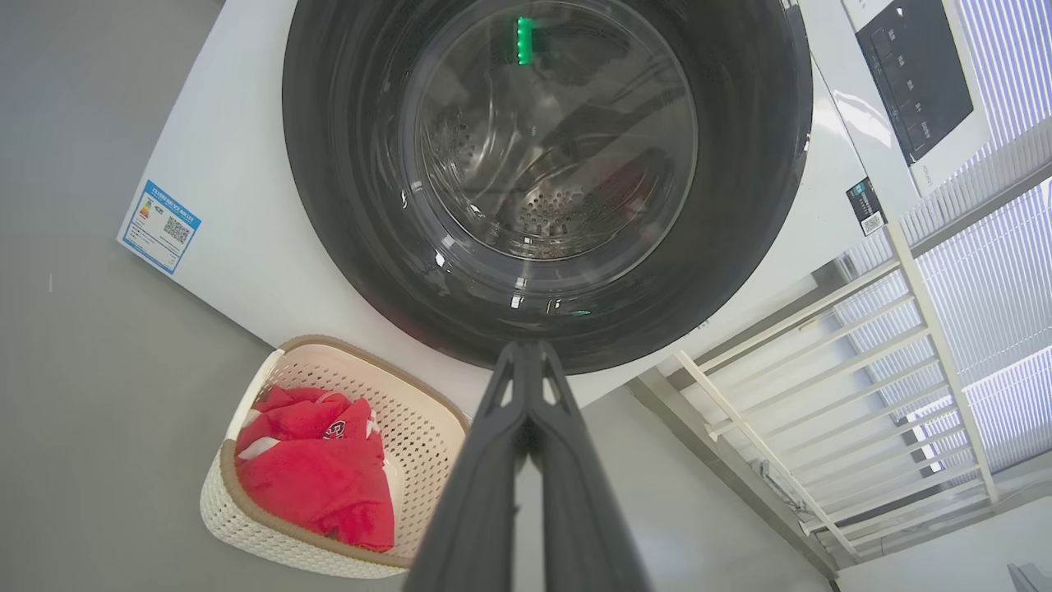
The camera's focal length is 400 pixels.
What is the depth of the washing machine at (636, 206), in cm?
45.4
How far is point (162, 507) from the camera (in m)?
0.38
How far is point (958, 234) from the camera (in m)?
1.31
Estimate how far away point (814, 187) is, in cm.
40.5
